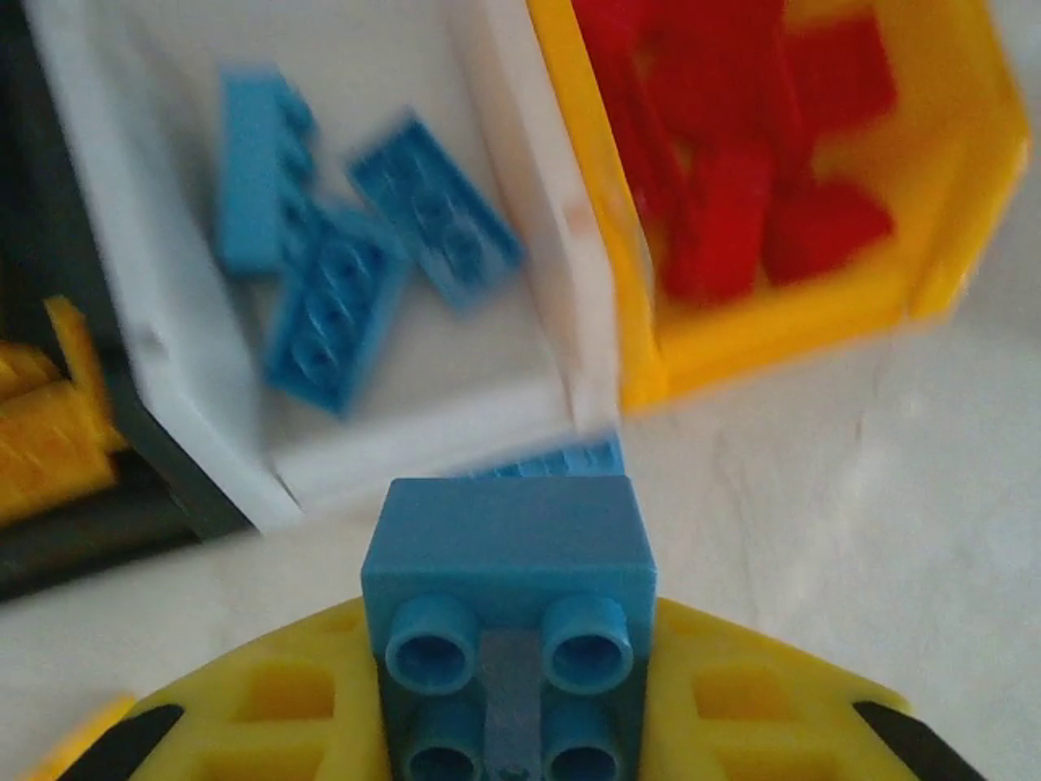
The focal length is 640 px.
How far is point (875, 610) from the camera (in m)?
0.24
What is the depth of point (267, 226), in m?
0.20
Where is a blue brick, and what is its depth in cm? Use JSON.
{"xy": [410, 179], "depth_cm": 21.7}
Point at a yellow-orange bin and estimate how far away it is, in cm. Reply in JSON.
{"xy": [945, 161], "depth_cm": 19.0}
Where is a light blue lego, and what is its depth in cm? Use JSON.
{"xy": [265, 207], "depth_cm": 20.2}
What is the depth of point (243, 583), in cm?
23.0
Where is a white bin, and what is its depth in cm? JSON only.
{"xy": [150, 179], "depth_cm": 17.5}
